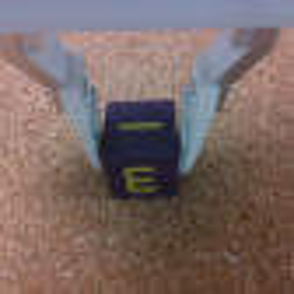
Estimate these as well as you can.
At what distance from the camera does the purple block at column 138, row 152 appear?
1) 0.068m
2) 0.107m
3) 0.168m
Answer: 3) 0.168m
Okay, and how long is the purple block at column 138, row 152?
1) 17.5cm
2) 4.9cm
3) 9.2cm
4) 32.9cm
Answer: 2) 4.9cm
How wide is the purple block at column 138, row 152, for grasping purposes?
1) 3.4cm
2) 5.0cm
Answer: 1) 3.4cm
